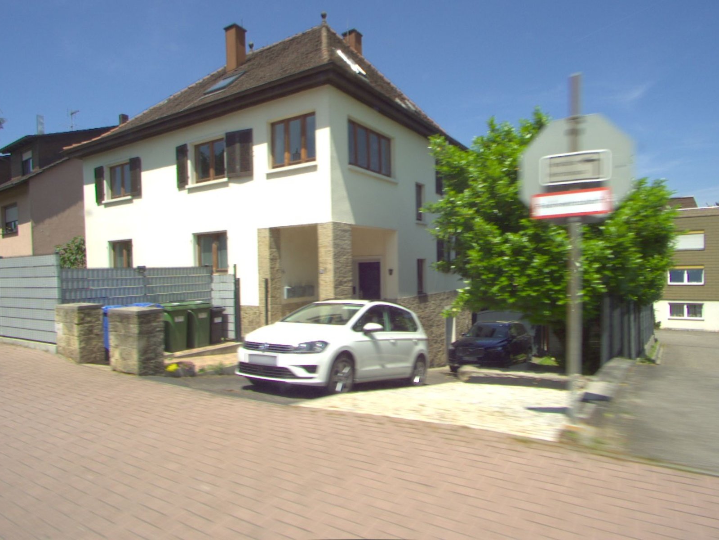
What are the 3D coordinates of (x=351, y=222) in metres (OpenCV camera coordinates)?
(-0.22, -1.22, 11.74)

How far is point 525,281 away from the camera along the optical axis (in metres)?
8.34

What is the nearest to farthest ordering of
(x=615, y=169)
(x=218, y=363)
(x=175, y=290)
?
(x=615, y=169) < (x=218, y=363) < (x=175, y=290)

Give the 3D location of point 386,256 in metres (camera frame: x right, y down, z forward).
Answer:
(0.89, -0.42, 14.25)

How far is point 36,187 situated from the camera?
68.0ft

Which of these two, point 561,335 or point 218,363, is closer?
point 218,363

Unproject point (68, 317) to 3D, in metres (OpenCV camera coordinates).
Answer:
(-5.21, 0.83, 7.90)

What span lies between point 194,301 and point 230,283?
99 centimetres

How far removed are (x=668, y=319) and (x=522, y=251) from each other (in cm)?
3771

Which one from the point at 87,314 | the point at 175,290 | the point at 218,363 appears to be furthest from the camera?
the point at 175,290

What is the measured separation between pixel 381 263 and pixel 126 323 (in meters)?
8.84

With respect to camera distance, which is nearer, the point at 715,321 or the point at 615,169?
the point at 615,169

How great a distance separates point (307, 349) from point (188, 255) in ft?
30.9

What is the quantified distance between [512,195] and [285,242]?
6.70m

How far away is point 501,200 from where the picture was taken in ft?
28.3

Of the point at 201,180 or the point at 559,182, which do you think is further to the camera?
the point at 201,180

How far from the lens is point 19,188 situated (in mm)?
21599

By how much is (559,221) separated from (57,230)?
2393 centimetres

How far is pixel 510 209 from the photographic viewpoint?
8866 mm

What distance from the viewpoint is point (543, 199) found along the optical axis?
3.95m

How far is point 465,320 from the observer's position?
19110 millimetres

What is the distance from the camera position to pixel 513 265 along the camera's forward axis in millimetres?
8521

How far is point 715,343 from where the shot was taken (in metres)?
30.5
